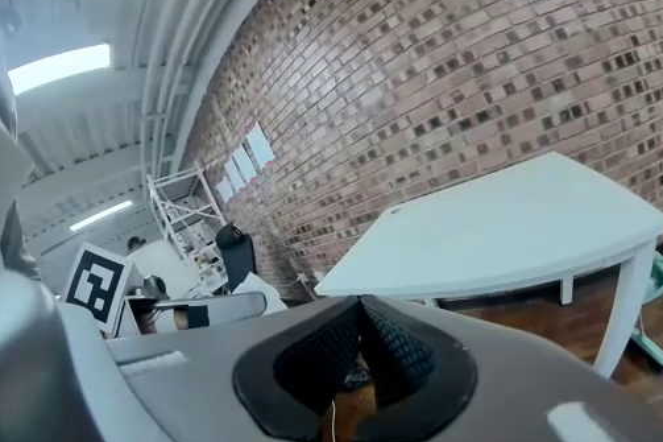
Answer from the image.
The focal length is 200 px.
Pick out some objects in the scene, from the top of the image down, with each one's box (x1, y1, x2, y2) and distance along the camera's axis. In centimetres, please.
- white paper sheet: [246, 123, 274, 169]; 137.9 cm
- black office chair: [215, 223, 256, 292]; 131.2 cm

